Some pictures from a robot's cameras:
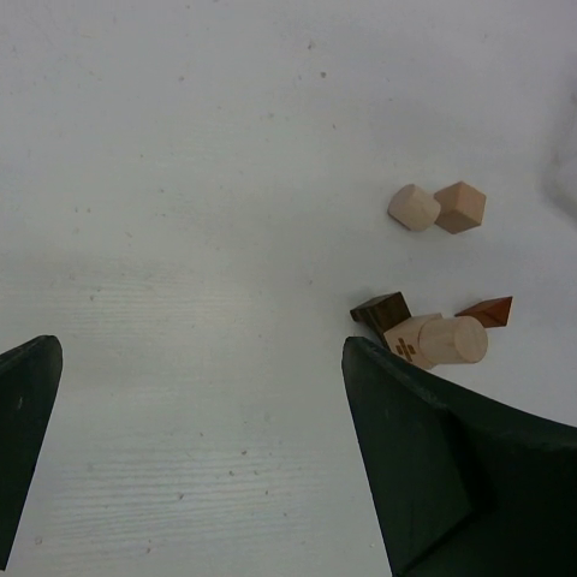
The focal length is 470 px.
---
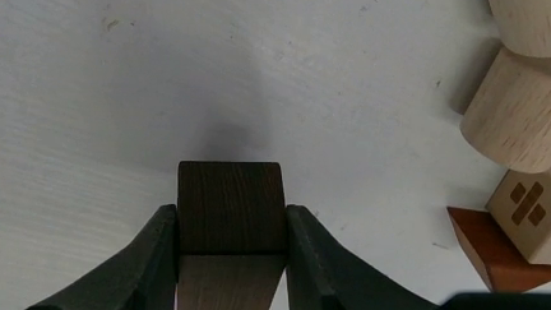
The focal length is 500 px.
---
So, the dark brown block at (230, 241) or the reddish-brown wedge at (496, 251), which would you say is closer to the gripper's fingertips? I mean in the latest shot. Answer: the dark brown block
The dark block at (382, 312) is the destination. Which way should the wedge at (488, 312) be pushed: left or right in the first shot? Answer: left
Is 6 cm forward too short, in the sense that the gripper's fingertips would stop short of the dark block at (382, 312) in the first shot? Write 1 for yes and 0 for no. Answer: 1
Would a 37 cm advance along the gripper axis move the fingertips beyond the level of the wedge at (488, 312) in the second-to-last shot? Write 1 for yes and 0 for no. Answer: 1
